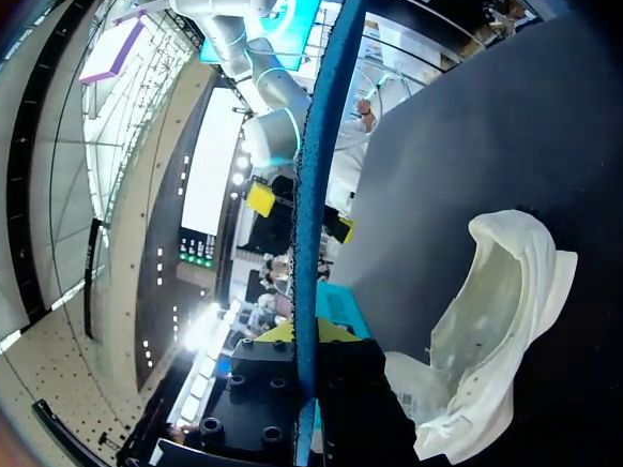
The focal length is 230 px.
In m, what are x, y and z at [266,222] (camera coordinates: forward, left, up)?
(0.318, 0.065, 0.016)

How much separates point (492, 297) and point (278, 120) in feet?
1.471

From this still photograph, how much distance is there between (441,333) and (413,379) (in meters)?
0.046

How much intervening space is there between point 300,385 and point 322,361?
0.042 ft

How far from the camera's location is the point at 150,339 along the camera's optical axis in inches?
199.36

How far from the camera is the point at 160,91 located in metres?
3.944

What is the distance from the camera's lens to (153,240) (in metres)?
5.224

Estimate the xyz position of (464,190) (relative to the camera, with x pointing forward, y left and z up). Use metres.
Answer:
(0.296, -0.243, 0.068)

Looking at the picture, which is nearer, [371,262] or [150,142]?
[371,262]

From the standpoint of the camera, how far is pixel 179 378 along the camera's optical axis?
5011 millimetres

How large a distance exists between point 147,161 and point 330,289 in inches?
237.78

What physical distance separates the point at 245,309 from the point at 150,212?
3.985 meters

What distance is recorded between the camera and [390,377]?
148 millimetres

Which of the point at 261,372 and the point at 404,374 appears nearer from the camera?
the point at 261,372

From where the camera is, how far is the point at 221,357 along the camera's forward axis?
5.571m

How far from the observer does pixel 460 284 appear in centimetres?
26.4

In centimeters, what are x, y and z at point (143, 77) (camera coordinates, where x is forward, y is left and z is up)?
(326.3, 395.7, 368.9)

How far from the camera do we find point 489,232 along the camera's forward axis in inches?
4.84

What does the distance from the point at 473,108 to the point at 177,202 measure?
7.123m

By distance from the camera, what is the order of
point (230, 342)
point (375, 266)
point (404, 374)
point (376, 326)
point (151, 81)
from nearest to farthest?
1. point (404, 374)
2. point (376, 326)
3. point (375, 266)
4. point (151, 81)
5. point (230, 342)

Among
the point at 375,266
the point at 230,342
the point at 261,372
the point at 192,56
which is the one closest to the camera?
the point at 261,372

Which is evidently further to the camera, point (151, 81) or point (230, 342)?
point (230, 342)

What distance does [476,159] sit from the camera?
26.9 centimetres
